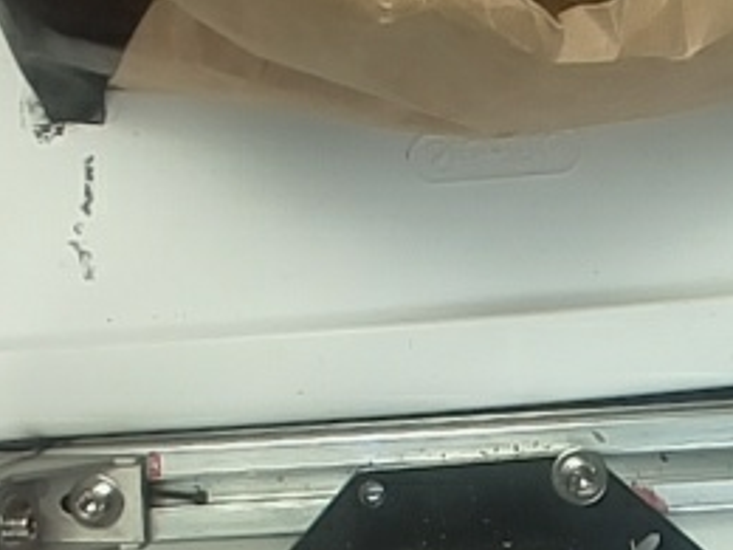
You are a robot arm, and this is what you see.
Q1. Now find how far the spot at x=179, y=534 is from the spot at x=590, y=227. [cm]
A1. 15.9 cm.

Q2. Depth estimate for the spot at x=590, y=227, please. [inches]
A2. 11.0 in.

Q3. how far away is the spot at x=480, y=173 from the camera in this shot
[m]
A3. 0.283 m.

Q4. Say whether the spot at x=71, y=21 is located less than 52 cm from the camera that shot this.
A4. Yep.

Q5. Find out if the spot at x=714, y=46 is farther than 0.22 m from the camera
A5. Nope.

